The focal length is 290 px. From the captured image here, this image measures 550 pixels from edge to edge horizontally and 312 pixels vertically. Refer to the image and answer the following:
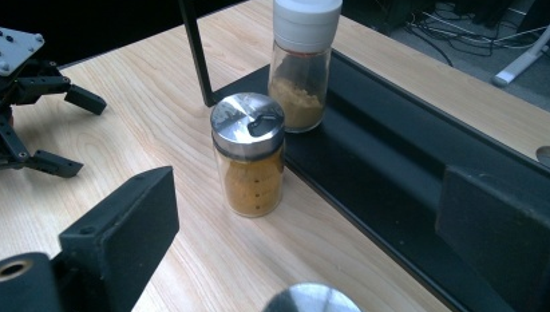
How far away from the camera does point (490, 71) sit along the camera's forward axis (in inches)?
64.62

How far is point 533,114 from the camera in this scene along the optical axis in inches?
14.89

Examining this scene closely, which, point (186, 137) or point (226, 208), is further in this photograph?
point (186, 137)

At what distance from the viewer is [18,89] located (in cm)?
28.8

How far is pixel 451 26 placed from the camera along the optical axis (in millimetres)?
1909

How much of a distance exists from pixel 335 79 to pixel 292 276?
0.269 metres

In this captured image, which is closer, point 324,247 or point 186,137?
point 324,247

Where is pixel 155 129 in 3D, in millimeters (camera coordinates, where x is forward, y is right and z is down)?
(347, -141, -32)

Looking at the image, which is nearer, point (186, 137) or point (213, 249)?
point (213, 249)

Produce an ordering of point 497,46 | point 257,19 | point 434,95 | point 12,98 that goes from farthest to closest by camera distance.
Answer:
point 497,46 → point 257,19 → point 434,95 → point 12,98

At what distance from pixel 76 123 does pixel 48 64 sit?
0.225ft

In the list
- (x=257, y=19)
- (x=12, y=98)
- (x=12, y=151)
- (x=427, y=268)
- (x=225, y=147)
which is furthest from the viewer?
(x=257, y=19)

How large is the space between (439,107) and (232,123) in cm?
30.6

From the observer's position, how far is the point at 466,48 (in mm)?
1796

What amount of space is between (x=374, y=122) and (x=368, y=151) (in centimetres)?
5.0

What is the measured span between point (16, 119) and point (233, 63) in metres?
0.278

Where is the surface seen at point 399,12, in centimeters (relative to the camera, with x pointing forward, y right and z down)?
(181.4, 78.3, -90.1)

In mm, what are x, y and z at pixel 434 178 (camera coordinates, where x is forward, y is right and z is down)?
(292, 162, 23)

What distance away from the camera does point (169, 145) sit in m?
0.331

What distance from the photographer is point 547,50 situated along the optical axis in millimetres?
1780

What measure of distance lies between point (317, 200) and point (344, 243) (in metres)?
0.048

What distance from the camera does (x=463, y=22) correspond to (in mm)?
1951

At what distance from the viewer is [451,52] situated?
5.793 ft
